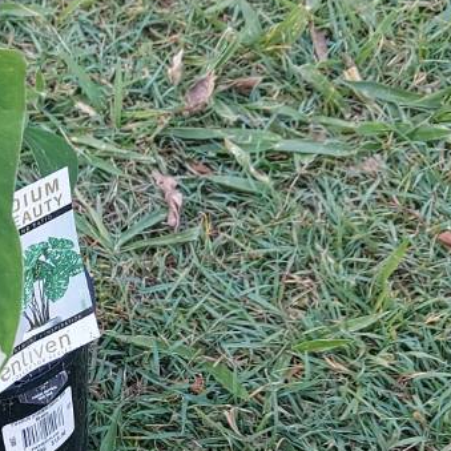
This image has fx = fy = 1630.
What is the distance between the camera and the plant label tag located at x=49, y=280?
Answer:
97.0 cm.
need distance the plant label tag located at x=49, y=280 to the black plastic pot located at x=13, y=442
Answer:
12.2 cm.
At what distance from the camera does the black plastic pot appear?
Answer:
102.4 cm.
